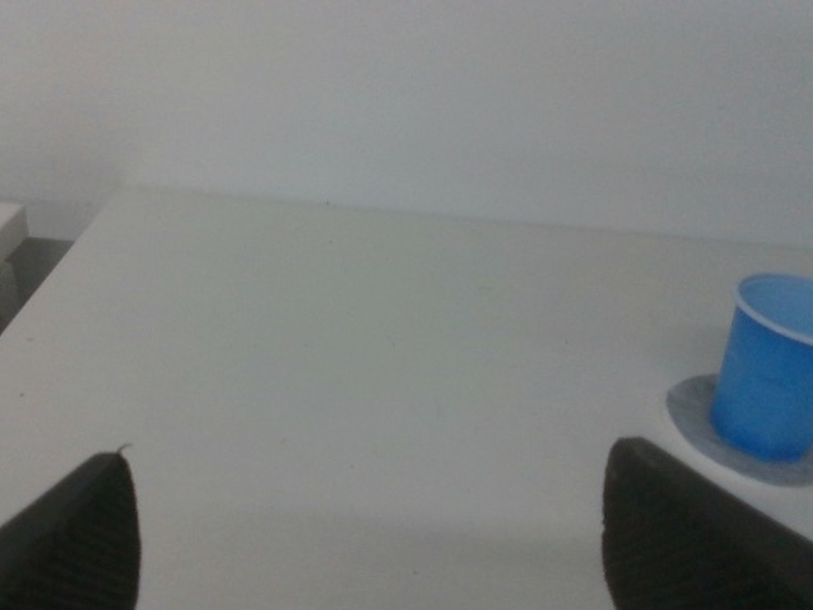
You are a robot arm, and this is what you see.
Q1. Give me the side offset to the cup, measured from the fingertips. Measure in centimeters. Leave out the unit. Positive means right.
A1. 20.0

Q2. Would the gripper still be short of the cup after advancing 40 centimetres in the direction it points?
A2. no

